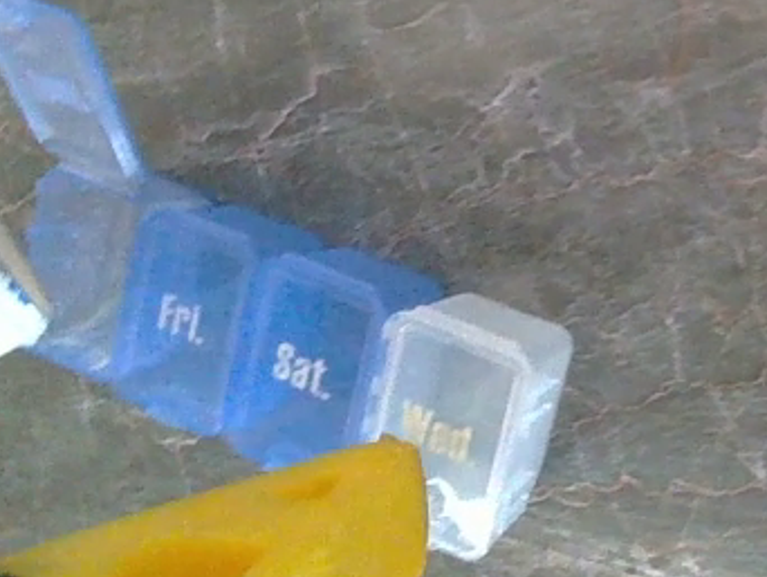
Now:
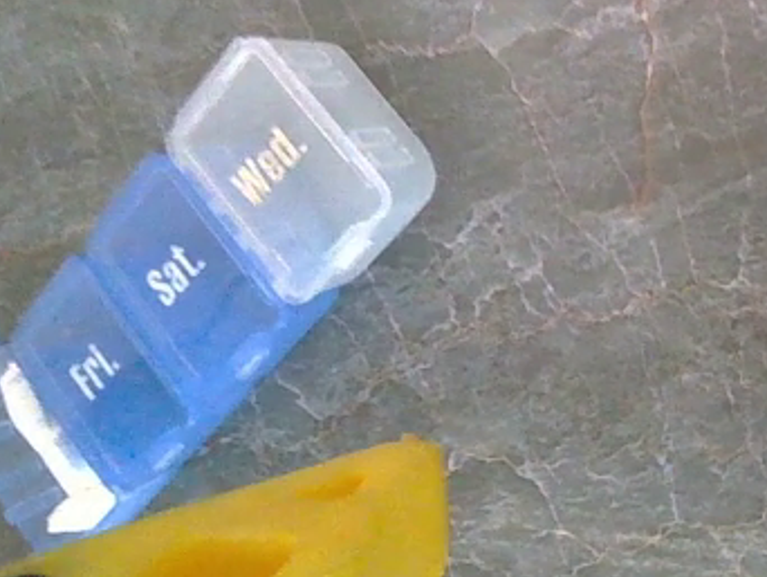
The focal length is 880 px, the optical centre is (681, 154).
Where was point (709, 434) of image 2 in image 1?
[718, 296]
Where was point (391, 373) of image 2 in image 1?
[414, 230]
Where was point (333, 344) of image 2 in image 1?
[360, 200]
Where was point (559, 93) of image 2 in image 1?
out of view
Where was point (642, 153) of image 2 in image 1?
[678, 28]
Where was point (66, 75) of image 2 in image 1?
out of view
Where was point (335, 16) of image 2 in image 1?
out of view
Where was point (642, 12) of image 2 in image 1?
out of view
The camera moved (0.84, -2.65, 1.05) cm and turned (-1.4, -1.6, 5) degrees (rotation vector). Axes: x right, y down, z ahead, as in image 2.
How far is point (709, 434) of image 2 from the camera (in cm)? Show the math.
Same point in image 1: (718, 296)
Lens distortion: small
Without the rotation = (718, 296) rotated by (1.4, 1.6, -5) degrees = (754, 269)
Disparity in y = 269 - 434 = -165 px
Pixels from centre = 269 - 154 = 115 px
Depth = (focal length * move down - pixels from centre * move ahead) / disparity = (880 * (-2.65) - 115 * 1.05) / (-165) = (-2332 - 120.75) / (-165) = -2452.75 / (-165) = 14.9 cm
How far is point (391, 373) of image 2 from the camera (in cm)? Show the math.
Same point in image 1: (414, 230)
Lens distortion: small
Without the rotation = (414, 230) rotated by (1.4, 1.6, -5) degrees = (448, 230)
Disparity in y = 230 - 373 = -143 px
Pixels from centre = 230 - 154 = 76 px
Depth = (focal length * move down - pixels from centre * move ahead) / disparity = (880 * (-2.65) - 76 * 1.05) / (-143) = (-2332 - 79.8) / (-143) = -2411.8 / (-143) = 16.9 cm
